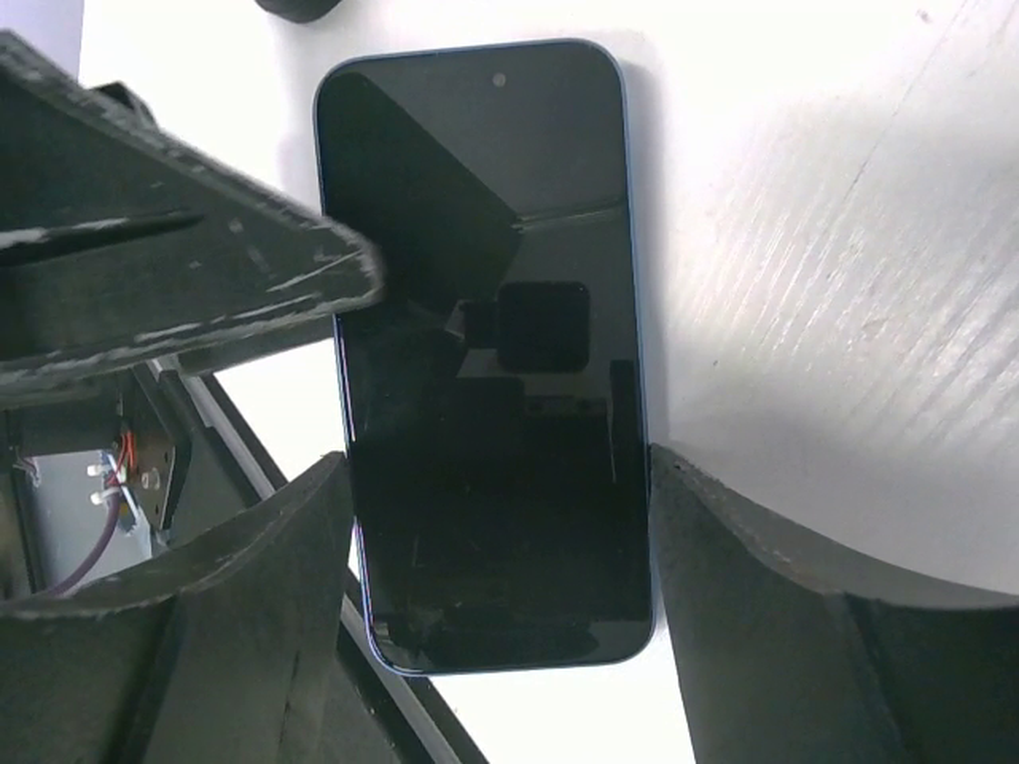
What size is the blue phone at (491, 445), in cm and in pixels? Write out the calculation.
Real size ≈ 14.0 cm
Edges: (465, 50), (506, 668)
Size in pixels = √((506 - 465)² + (668 - 50)²) = 619 px
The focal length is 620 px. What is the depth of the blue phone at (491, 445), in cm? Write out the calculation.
Depth = focal length · real size / size in pixels = 620 · 14.0 / 619 = 14.0 cm
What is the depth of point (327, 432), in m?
0.255
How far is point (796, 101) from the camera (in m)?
0.126
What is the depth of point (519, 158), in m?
0.134
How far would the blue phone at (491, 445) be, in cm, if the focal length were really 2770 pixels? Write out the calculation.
Depth = focal length · real size / size in pixels = 2770 · 14.0 / 619 = 62.6 cm
